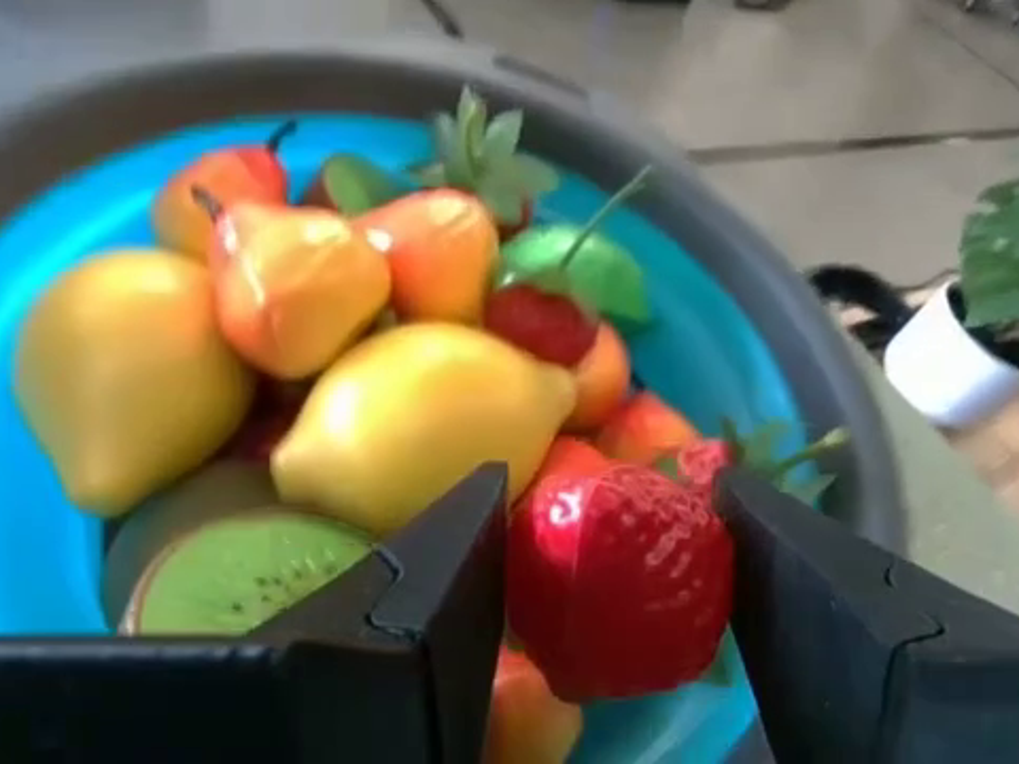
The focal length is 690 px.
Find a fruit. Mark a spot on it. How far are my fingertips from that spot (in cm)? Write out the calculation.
Where the fingertips would meet: pixel (609, 507), depth: about 11.0 cm
Fruit: pixel (132, 380), depth: about 12.0 cm
Ahead = object depth - fingertip depth = 12.0 - 11.0 = 1.0 cm
Right of the fingertips: about -8.3 cm
Down from the fingertips: about -2.0 cm
Distance = sqrt(ahead^2 + right^2 + down^2) = sqrt(1.0^2 + (-8.3)^2 + (-2.0)^2) = 8.6 cm
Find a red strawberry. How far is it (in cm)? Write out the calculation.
Position in the image: (618, 540)
Edges: (619, 465), (619, 697)
Size in pixels = 697 - 465 = 232 px
Actual size: about 2.9 cm
Distance from the camera = focal length * actual size / size in pixels = 690 * 2.9 / 232 = 8.6 cm
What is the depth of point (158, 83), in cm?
15.8
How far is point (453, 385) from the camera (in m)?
0.126
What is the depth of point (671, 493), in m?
0.092
